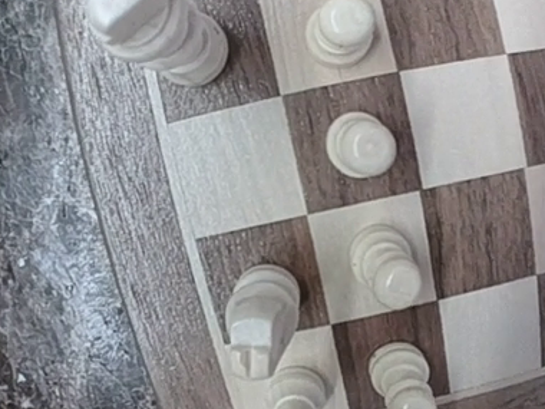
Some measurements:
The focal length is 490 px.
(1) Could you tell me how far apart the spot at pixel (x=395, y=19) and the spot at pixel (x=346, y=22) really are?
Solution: 1.3 inches
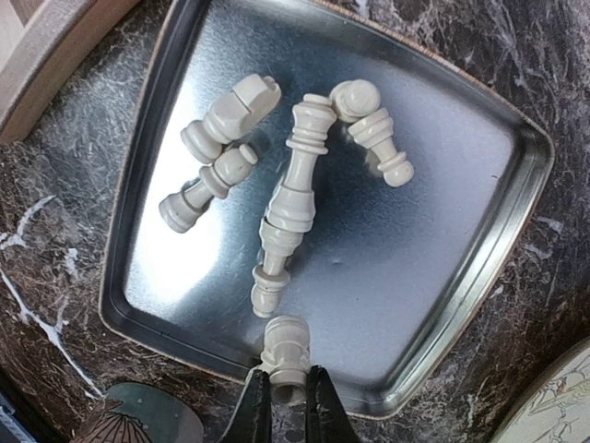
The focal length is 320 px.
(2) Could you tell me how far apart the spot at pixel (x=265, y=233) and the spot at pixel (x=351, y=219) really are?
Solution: 1.4 inches
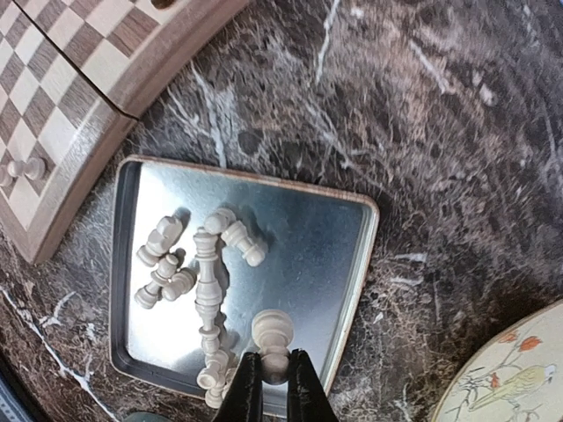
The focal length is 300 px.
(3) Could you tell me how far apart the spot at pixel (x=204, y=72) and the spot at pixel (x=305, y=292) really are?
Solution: 6.3 inches
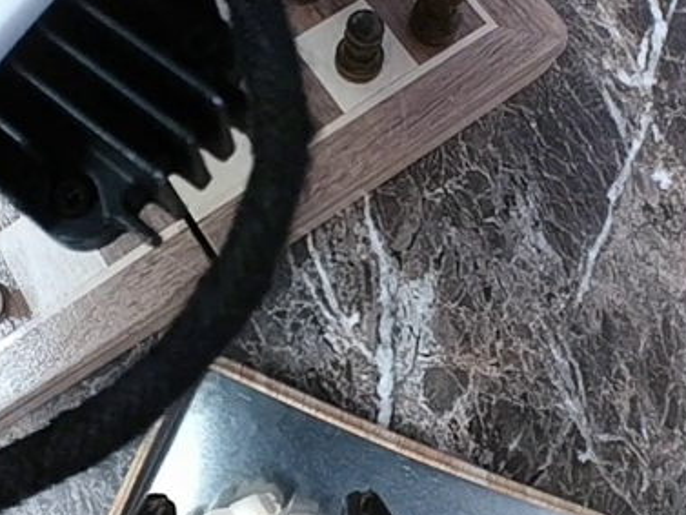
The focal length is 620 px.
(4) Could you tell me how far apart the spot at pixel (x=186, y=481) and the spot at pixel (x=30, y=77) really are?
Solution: 6.8 inches
